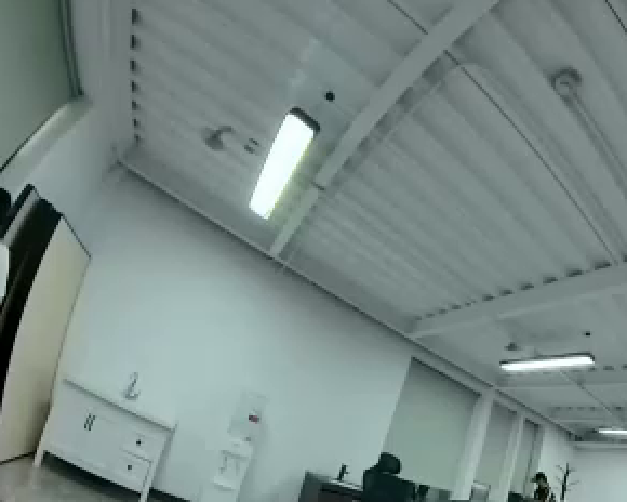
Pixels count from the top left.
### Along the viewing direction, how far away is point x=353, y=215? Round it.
Looks like 3.0 meters.

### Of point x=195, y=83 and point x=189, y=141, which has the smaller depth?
Going with point x=195, y=83.

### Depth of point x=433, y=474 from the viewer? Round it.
I'd estimate 3.7 meters.

